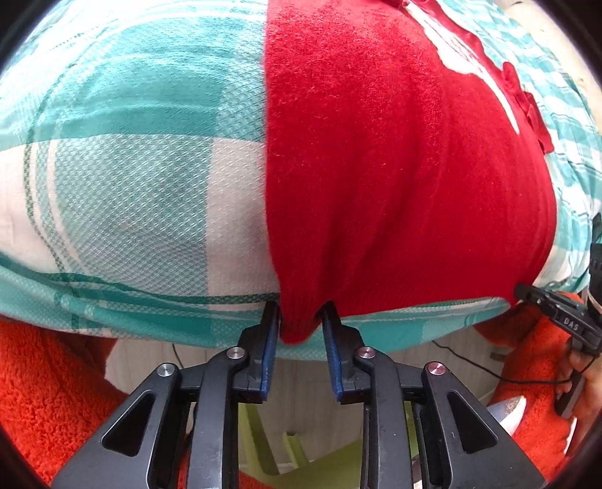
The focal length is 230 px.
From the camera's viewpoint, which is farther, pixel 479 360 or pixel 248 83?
pixel 479 360

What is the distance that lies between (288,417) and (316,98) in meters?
0.864

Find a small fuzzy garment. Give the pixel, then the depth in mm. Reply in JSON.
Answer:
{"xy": [395, 169], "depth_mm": 84}

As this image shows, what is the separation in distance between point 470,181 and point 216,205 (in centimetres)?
12.1

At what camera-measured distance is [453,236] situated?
0.101m

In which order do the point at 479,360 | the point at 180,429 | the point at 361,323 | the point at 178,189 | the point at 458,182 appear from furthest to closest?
the point at 479,360 → the point at 361,323 → the point at 458,182 → the point at 178,189 → the point at 180,429

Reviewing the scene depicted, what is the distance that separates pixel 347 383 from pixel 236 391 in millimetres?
35

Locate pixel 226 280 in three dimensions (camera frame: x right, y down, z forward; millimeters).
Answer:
(-31, 14, 97)

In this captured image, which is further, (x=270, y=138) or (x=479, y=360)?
(x=479, y=360)

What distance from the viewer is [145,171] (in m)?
0.066

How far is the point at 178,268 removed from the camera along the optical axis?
8.6cm

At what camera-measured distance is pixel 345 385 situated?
0.062 metres

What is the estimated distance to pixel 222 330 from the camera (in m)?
0.109

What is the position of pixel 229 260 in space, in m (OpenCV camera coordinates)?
(-0.028, 0.005, 0.092)

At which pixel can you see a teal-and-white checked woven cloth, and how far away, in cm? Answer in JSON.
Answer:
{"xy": [124, 181], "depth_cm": 6.4}

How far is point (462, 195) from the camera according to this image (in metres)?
0.094

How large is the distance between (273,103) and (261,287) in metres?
0.076

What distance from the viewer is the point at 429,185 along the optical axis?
0.090 metres

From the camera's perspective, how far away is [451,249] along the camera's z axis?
0.346 ft
